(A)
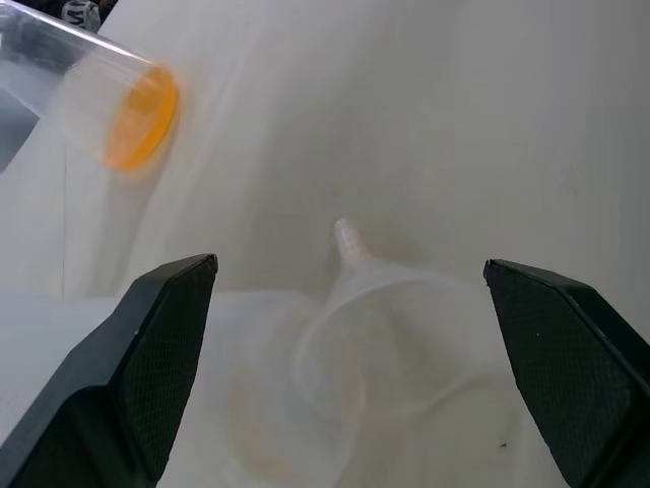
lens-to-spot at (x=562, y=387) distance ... 7.1 cm.
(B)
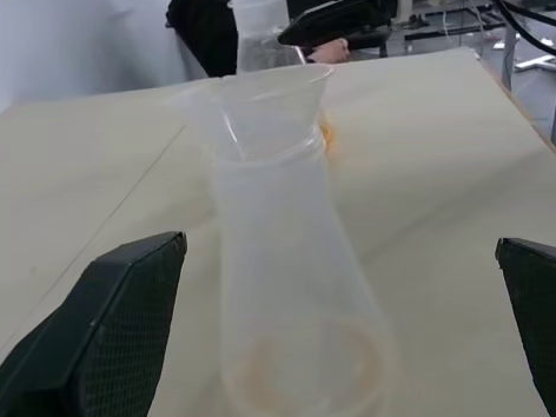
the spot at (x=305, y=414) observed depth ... 20.4 cm.
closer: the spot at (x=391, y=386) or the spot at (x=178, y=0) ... The spot at (x=391, y=386).
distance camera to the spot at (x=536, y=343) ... 8.2 cm.
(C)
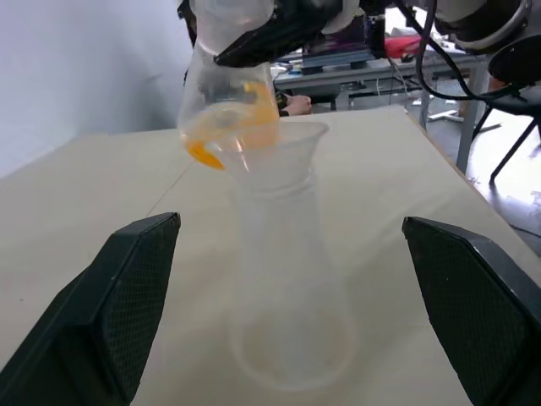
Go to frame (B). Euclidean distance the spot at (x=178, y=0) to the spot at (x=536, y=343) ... 104.4 cm.
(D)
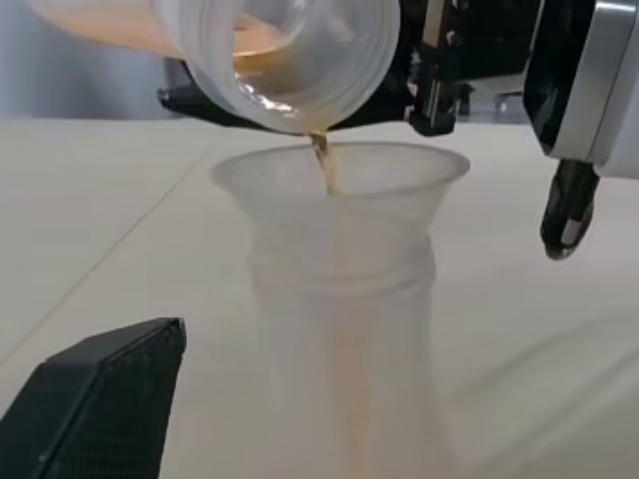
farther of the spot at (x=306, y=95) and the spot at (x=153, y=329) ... The spot at (x=306, y=95).
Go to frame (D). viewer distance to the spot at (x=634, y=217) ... 48.4 cm.
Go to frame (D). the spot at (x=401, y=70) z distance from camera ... 18.2 cm.
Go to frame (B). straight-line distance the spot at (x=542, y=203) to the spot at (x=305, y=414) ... 22.5 cm.
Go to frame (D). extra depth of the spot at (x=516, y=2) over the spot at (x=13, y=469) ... 9.9 cm.
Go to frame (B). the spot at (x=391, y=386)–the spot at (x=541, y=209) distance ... 18.3 cm.
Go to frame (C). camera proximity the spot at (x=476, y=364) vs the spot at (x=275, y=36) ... The spot at (x=476, y=364).
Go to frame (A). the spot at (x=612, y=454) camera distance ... 6.0 cm.
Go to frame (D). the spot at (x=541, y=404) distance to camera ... 29.7 cm.
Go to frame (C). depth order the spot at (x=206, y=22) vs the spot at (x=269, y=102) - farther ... The spot at (x=269, y=102).
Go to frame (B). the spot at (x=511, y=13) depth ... 33.8 cm.
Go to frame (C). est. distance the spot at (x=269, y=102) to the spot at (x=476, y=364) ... 21.6 cm.
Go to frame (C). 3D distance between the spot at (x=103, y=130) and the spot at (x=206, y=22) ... 77.1 cm.
